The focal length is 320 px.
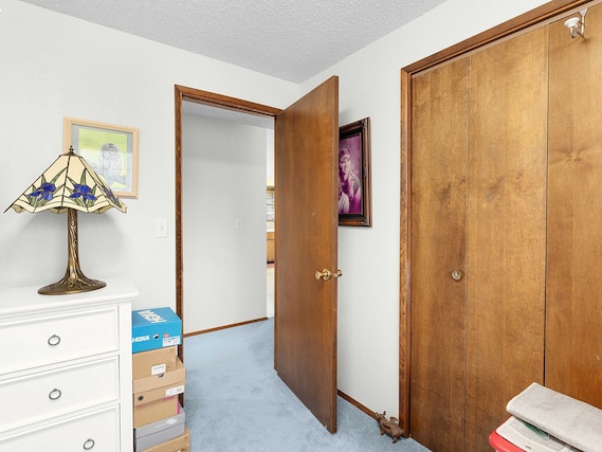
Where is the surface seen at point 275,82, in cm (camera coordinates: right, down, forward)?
(-20, -113, 252)

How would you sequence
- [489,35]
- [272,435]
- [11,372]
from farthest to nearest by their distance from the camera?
1. [272,435]
2. [489,35]
3. [11,372]

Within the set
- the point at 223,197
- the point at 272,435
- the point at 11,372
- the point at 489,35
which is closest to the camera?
the point at 11,372

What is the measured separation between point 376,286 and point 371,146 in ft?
2.89

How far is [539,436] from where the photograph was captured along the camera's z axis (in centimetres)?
98

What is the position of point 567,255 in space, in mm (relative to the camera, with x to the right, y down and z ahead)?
(1024, 114, 1268)

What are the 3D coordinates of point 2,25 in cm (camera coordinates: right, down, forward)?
(-147, -98, 154)

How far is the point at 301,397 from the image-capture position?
7.30 feet

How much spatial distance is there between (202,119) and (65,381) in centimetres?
274

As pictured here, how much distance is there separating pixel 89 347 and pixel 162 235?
31.1 inches

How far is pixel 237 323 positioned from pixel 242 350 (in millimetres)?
686

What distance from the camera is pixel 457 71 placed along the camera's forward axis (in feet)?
5.32

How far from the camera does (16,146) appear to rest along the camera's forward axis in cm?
159

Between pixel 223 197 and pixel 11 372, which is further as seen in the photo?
pixel 223 197

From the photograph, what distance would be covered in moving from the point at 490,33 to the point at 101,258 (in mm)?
2280

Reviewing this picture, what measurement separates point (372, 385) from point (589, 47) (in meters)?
1.97

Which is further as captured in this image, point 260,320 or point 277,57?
point 260,320

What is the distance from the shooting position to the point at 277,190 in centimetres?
257

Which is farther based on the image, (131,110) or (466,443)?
(131,110)

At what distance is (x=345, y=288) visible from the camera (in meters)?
2.27

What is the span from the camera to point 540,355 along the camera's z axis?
1340 millimetres

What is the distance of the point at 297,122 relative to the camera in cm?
224

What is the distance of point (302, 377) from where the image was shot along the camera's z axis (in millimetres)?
2214
